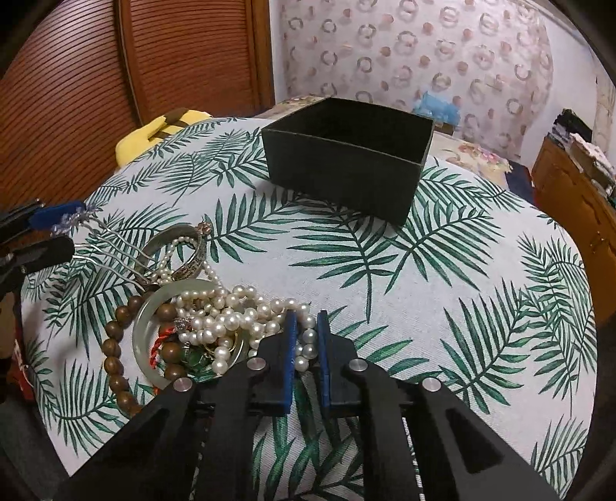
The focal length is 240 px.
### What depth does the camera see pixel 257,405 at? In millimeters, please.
65mm.

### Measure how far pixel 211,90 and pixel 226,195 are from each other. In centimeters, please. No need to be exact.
104cm.

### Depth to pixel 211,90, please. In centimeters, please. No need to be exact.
84cm.

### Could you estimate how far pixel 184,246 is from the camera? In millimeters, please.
173mm.

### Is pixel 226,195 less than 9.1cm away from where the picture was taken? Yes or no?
No.

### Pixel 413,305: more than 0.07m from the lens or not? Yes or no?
Yes.

